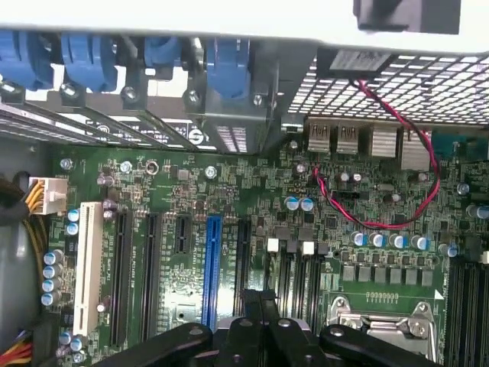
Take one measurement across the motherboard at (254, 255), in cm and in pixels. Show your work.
True span ≈ 26.0 cm
Edge pixels: (64, 255), (454, 255)
Apparent span = 454 − 64 = 390 px
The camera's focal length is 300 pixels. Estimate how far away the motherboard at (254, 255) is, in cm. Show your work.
Distance from the camera = focal length × true span / apparent span = 300 × 26.0 / 390 = 20.0 cm
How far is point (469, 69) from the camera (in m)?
0.095
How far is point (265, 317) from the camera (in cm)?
10.9
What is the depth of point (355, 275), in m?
0.201
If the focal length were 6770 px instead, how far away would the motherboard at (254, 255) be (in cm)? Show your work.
Distance from the camera = focal length × true span / apparent span = 6770 × 26.0 / 390 = 451.3 cm
